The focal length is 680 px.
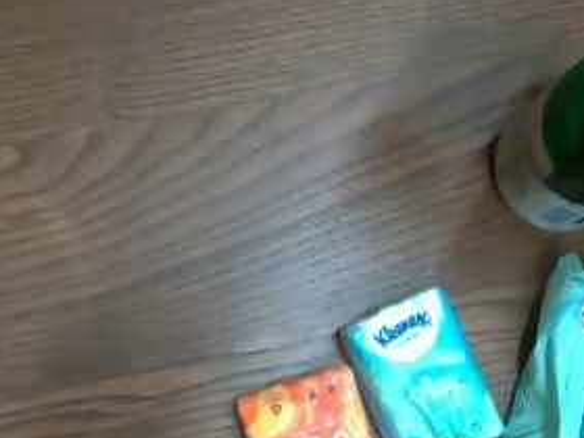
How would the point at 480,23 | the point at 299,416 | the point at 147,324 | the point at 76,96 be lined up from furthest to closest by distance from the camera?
the point at 480,23 → the point at 76,96 → the point at 147,324 → the point at 299,416

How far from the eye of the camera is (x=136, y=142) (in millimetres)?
341

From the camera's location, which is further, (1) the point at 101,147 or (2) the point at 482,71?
(2) the point at 482,71

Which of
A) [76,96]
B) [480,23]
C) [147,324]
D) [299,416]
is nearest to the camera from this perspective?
[299,416]

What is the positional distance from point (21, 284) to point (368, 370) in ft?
0.550

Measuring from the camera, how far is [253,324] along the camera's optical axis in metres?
0.325

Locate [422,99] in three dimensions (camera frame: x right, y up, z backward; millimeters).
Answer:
(68, 62, -358)

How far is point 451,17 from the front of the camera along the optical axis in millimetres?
370

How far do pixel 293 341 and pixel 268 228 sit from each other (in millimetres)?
57

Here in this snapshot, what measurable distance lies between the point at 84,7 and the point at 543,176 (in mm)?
241

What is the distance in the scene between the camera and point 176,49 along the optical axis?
13.93 inches

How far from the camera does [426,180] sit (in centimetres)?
34.9

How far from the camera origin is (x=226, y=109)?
1.144 ft

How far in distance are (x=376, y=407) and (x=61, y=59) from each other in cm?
23.0

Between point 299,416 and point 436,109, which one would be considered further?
point 436,109

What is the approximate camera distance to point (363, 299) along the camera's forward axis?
332 millimetres

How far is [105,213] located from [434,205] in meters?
0.164

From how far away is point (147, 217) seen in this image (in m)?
0.333

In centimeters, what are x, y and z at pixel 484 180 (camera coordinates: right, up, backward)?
(10.0, 2.0, -35.1)

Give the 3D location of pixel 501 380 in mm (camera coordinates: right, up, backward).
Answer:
(103, -80, -328)

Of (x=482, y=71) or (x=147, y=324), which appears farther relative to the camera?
(x=482, y=71)

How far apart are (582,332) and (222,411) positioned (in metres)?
0.174

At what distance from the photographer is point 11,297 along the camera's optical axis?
0.320 meters
